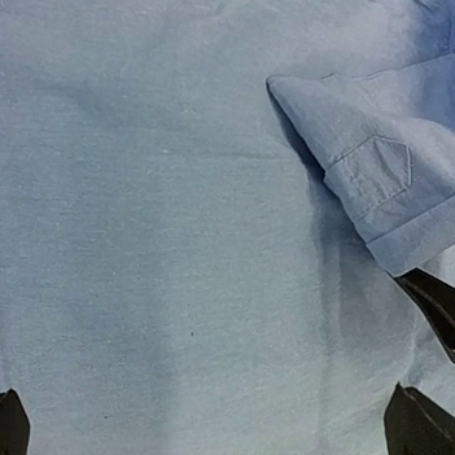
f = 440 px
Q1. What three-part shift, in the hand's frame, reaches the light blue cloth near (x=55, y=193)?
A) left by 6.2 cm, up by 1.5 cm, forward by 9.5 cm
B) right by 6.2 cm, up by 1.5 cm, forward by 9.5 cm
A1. A

